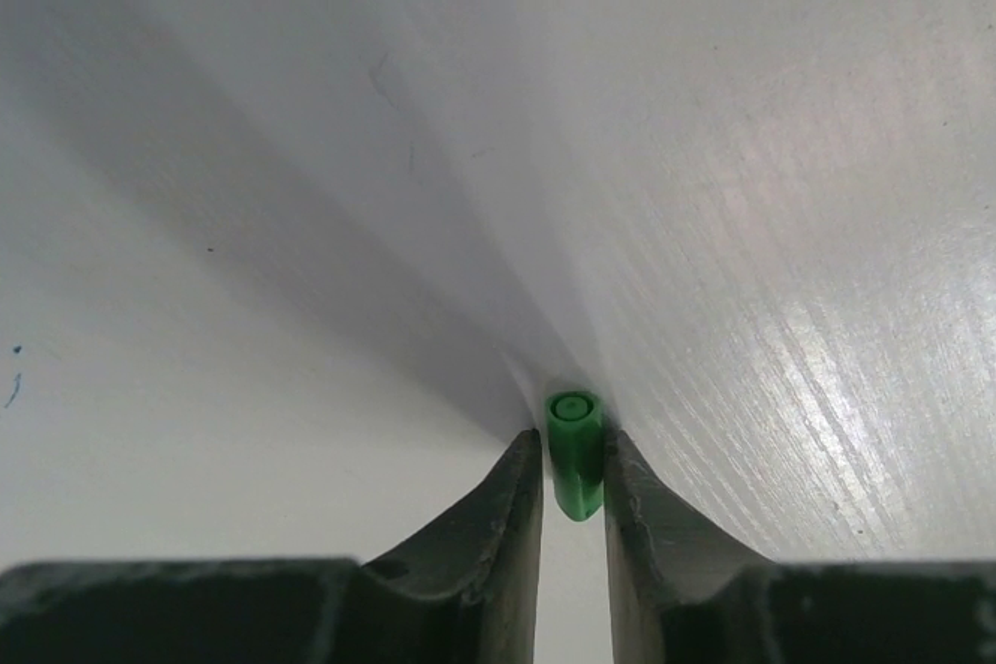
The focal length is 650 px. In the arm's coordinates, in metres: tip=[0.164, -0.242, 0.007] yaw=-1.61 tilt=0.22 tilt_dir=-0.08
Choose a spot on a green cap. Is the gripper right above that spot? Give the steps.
Green cap: at (574, 408)
Going straight down, the gripper lands at: (573, 438)
Error right in the image ≈ 0.000 m
Error up in the image ≈ 0.013 m
Image right, in the arm's axes = (cos(yaw), sin(yaw)) = (cos(-1.61), sin(-1.61)) = (-0.039, -0.999)
Image up, in the arm's axes = (-sin(yaw), cos(yaw)) = (0.999, -0.039)
Move = error right · image right + error up · image up = 0.000 · (-0.039, -0.999) + 0.013 · (0.999, -0.039) = (0.013, -0.001) m
New position = tip + move = (0.164, -0.242) + (0.013, -0.001) = (0.177, -0.243) m
Distance to move = √(0.013² + (-0.001)²) = 0.013 m
Lined up (within 0.02 m)? 0.013 < 0.02, so yes
